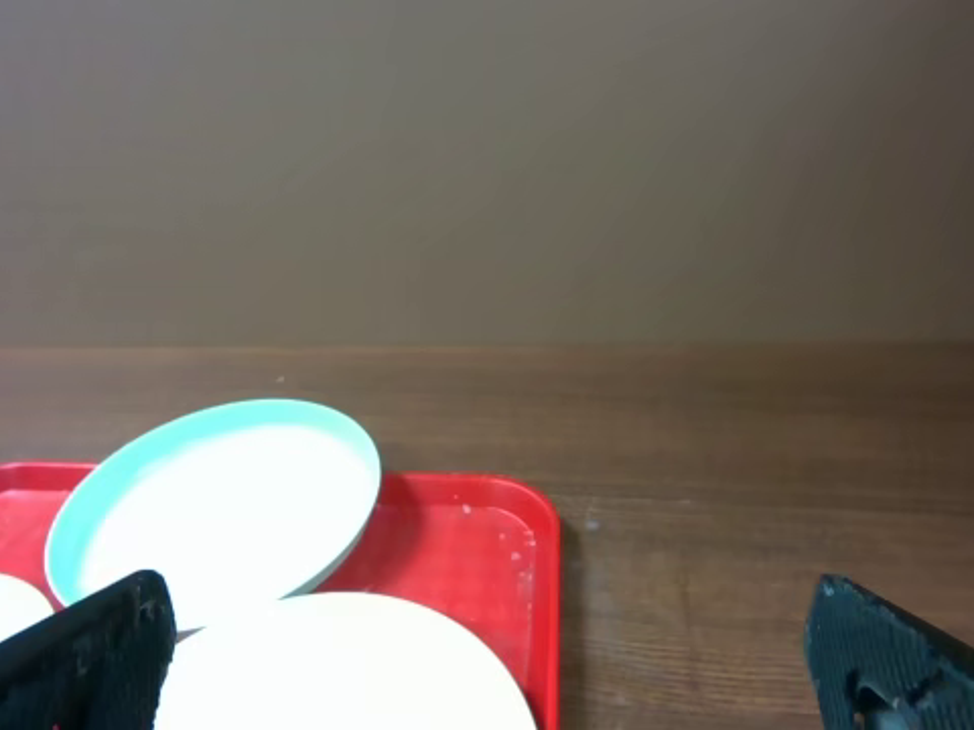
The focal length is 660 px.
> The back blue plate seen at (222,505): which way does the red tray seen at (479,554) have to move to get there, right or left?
left
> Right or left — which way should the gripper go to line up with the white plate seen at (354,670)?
left
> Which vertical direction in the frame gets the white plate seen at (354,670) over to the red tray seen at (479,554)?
up
